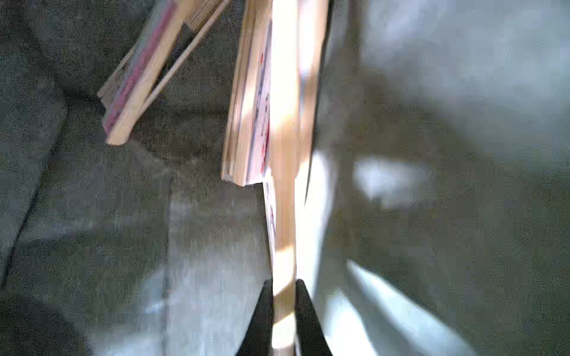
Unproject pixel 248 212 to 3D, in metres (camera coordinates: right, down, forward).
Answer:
(-0.033, 0.033, 0.191)

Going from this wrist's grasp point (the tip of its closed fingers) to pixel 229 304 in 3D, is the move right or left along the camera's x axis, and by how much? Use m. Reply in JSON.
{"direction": "left", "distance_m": 0.040}

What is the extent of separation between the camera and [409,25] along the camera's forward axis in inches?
2.39

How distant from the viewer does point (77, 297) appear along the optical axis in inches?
5.08

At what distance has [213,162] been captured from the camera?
20.1 centimetres

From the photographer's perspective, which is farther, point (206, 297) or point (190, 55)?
point (190, 55)

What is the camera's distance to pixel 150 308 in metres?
0.129

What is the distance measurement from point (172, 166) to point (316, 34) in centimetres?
15.5

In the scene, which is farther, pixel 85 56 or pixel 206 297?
pixel 85 56

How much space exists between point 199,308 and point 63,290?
8.7 cm

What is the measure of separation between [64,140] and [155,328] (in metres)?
0.164

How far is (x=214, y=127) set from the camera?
8.53 inches

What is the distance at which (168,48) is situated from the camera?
0.488 feet

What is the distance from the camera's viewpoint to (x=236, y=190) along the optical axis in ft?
0.644

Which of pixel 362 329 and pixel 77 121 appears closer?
pixel 362 329

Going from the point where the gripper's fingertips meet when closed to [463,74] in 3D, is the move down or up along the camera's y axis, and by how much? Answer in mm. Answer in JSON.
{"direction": "up", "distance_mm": 75}

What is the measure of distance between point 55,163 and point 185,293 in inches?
5.80

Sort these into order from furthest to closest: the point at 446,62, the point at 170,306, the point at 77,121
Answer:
the point at 77,121
the point at 170,306
the point at 446,62

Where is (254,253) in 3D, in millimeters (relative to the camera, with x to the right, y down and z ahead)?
(-25, 63, 175)

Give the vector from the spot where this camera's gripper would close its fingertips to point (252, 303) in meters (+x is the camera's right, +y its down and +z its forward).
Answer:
(-0.025, 0.042, 0.060)

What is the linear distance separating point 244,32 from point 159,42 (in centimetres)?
6.2

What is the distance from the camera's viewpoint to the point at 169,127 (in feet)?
0.660

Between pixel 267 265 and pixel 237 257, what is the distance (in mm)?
27

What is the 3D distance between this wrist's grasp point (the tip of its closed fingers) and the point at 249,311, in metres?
0.078

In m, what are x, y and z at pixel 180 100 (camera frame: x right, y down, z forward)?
(-0.100, -0.069, 0.195)

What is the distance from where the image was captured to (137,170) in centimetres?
17.3

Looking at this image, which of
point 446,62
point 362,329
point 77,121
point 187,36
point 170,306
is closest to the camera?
point 446,62
